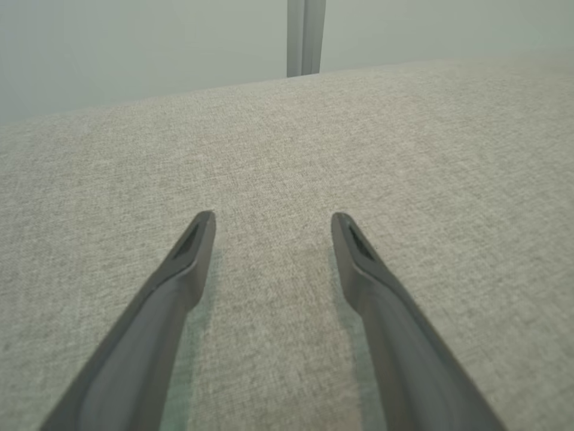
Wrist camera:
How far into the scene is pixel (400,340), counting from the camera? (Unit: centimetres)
6.5
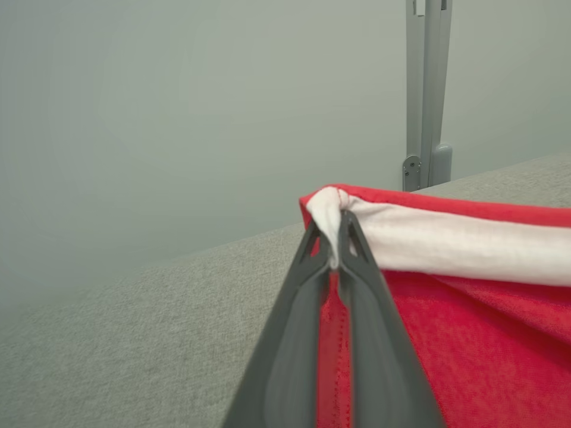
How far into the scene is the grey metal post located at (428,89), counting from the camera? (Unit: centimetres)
45.8
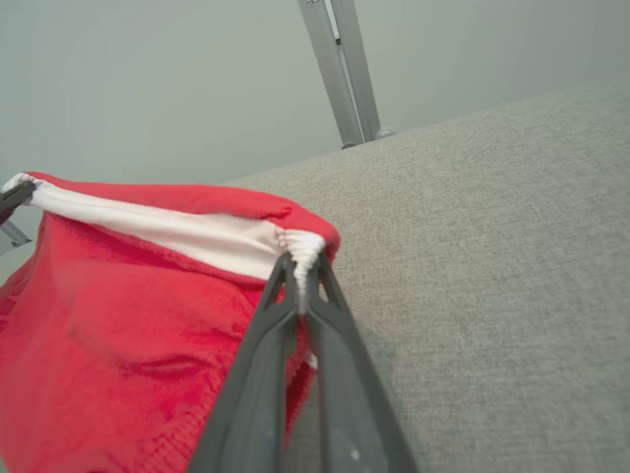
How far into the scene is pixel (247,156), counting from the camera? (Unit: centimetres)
65.0
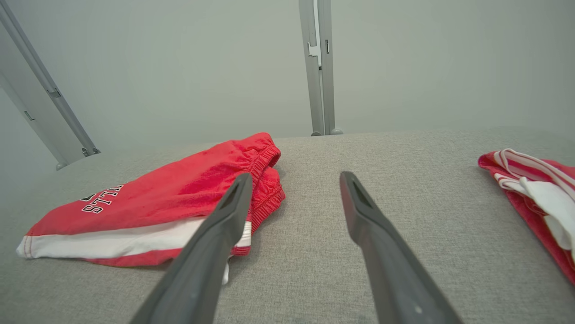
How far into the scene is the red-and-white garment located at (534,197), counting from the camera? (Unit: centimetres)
17.9
